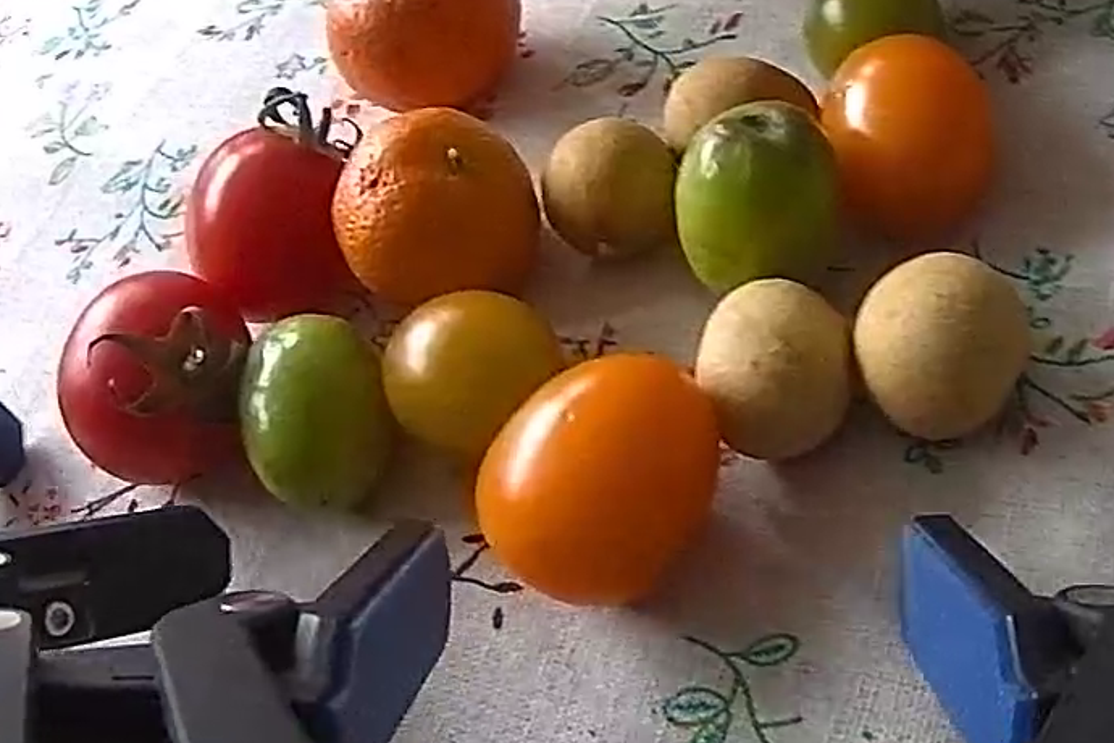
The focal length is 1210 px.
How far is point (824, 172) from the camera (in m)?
0.182
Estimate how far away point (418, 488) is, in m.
0.190
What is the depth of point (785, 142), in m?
0.180
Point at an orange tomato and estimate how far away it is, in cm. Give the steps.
Pixel: (599, 478)
Edge pixels: (521, 582), (695, 378)
Span in the image = √((695 − 521)² + (582 − 378)²) = 268 px
Real span ≈ 3.7 cm
Distance = focal length × real span / span in the image = 1210 × 3.7 / 268 = 16.7 cm
